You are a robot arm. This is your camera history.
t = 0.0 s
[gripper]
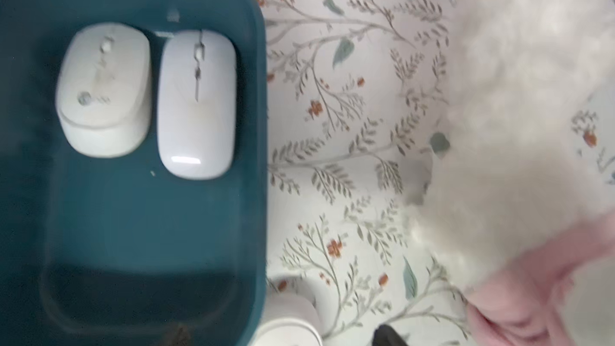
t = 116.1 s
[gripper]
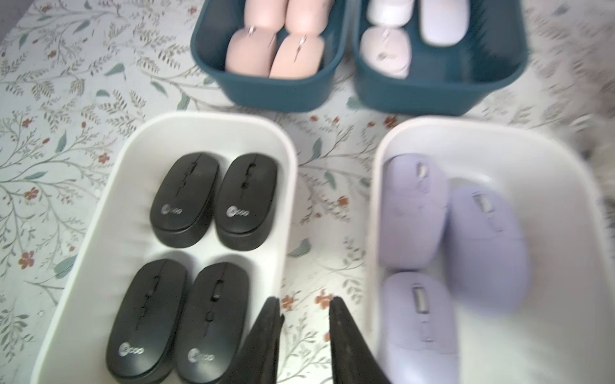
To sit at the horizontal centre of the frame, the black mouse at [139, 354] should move right.
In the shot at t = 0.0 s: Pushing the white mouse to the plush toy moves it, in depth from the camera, closer
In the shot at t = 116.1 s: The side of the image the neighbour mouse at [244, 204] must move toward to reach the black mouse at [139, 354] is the left.
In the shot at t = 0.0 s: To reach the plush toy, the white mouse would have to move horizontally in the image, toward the right.
